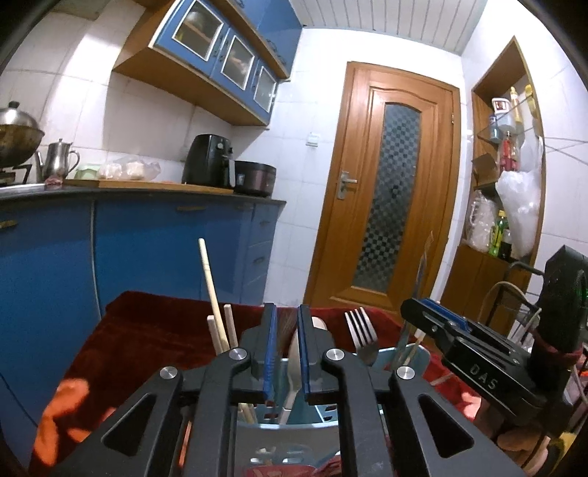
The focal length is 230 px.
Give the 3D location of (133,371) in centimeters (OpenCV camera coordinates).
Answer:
(-18.5, 14.3, 19.5)

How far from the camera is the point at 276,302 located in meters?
1.65

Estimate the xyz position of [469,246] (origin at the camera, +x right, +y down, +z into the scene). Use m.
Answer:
(0.992, -0.028, 0.964)

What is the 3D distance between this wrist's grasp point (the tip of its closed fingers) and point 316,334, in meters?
0.04

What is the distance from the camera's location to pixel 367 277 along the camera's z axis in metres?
1.43

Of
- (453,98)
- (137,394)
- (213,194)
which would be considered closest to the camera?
(137,394)

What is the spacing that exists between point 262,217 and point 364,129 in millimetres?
870

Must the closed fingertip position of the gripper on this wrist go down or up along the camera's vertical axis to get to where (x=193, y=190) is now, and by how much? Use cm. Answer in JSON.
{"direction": "up", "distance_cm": 22.9}

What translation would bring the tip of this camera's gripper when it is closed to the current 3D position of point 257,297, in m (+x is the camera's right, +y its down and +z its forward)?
(-0.219, 0.283, 1.409)

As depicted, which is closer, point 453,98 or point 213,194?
point 213,194

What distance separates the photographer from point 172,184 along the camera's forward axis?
1.905 feet

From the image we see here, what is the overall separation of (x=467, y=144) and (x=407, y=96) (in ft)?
1.72

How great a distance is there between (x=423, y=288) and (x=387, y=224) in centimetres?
50.3

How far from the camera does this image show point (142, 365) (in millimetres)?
209

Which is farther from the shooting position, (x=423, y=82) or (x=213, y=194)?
(x=423, y=82)

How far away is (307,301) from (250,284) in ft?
1.44

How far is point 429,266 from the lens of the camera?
4.219ft

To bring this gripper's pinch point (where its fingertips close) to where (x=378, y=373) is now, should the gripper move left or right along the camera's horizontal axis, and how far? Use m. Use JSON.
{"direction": "right", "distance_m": 0.034}

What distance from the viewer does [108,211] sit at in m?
0.41

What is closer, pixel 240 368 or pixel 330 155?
pixel 240 368

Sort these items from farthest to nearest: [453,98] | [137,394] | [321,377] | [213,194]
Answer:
1. [453,98]
2. [213,194]
3. [321,377]
4. [137,394]

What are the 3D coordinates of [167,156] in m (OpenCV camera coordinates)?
(-0.674, -0.523, 1.046)

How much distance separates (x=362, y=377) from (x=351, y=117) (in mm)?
1565

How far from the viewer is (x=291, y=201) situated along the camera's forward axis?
4.930ft

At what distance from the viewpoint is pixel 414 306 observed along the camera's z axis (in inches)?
6.18

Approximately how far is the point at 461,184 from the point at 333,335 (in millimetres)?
1421

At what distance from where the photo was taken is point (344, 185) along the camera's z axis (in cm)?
136.5
